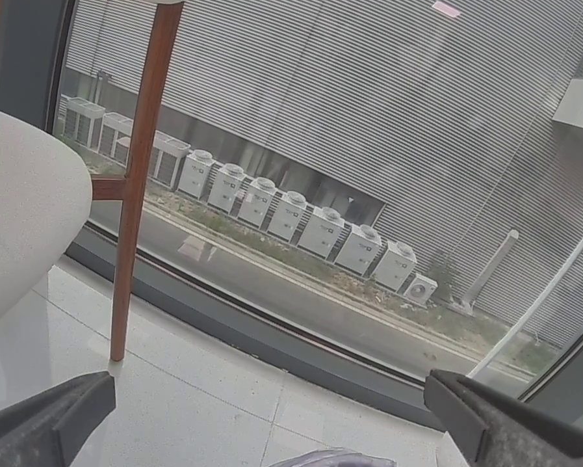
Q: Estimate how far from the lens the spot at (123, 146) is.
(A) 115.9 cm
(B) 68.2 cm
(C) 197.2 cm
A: (B) 68.2 cm
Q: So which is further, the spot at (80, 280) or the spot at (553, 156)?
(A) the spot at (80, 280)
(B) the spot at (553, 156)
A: (A) the spot at (80, 280)
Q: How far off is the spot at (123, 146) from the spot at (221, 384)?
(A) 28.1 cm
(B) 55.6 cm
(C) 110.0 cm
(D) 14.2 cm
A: (B) 55.6 cm
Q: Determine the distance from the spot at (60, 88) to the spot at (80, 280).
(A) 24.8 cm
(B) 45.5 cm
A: (B) 45.5 cm
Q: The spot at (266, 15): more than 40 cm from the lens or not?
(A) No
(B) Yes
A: (B) Yes
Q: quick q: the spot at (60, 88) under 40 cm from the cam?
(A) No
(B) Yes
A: (A) No
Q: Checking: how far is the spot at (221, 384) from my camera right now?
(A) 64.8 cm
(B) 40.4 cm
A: (A) 64.8 cm
